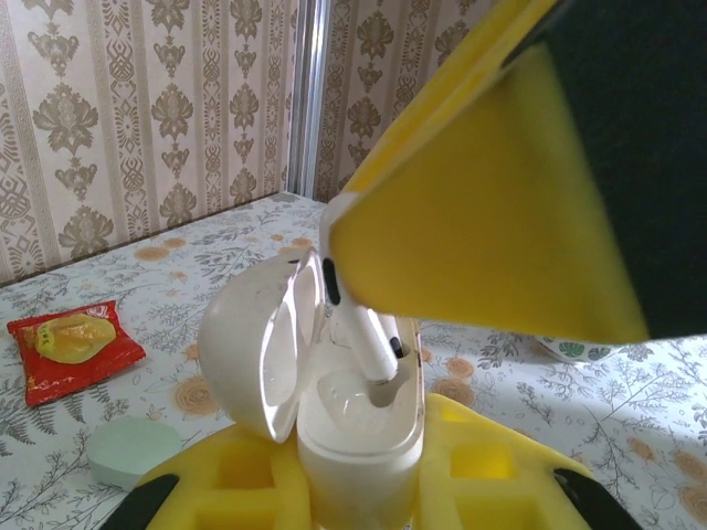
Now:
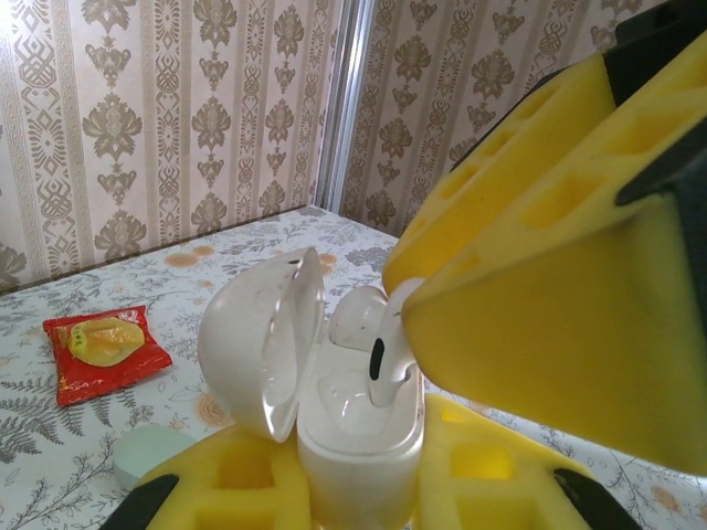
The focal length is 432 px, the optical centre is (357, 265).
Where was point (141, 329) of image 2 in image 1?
[112, 324]
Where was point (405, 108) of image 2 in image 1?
[372, 86]
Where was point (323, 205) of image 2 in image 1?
[296, 191]
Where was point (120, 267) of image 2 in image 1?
[88, 264]
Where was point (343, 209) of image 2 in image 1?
[316, 193]
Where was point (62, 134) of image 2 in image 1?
[12, 128]
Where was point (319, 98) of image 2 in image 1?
[284, 81]
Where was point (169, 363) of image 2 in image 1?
[143, 356]
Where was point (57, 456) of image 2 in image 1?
[29, 456]
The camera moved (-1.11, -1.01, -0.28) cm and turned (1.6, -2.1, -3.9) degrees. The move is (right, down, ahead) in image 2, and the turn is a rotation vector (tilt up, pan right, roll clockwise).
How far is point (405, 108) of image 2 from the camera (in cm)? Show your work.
Same point in image 1: (372, 86)
Lens distortion: small
Corrected for the turn = (372, 86) rotated by (-1.6, 2.1, 3.9) degrees = (399, 102)
Shift in x = 399 - 405 = -6 px, too small to triangulate
Estimated depth ≈ 75.9 cm
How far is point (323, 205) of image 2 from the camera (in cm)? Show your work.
Same point in image 1: (296, 191)
Lens distortion: small
Corrected for the turn = (296, 191) rotated by (-1.6, 2.1, 3.9) degrees = (317, 200)
Shift in x = 317 - 323 = -6 px, too small to triangulate
Estimated depth ≈ 88.0 cm
